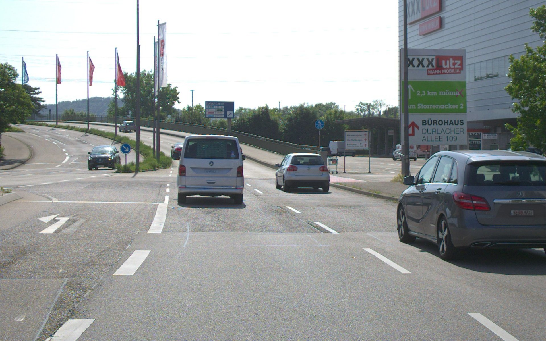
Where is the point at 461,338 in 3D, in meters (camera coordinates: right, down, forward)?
(1.52, 1.36, 7.80)

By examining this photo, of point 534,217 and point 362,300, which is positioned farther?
point 534,217

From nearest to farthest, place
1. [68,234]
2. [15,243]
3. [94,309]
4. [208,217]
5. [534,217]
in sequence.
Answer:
1. [94,309]
2. [534,217]
3. [15,243]
4. [68,234]
5. [208,217]

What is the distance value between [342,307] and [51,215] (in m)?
12.6

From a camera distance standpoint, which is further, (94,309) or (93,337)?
(94,309)

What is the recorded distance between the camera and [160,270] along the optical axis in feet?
39.1

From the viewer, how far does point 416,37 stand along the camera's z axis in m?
41.1

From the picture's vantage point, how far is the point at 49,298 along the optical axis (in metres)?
9.72

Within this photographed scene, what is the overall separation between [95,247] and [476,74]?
31.7 meters

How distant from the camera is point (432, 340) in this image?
7.74 m

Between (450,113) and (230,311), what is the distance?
116 ft

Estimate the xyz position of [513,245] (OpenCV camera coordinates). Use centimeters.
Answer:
(307, 98, 1236)

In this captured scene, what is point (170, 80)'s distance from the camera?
3075 inches

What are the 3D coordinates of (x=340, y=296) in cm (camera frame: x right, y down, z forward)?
(71, 131, 991)

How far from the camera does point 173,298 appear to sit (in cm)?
975

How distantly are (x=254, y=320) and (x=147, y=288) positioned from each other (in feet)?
7.77

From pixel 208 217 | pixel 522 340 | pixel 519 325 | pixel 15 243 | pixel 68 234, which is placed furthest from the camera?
pixel 208 217

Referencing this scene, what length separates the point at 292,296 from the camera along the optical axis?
992cm

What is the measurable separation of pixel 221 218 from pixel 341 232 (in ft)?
11.9

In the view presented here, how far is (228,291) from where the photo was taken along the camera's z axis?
10142 millimetres

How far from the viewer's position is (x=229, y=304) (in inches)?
371

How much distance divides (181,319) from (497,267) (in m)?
5.47

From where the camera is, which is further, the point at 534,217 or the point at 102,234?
the point at 102,234
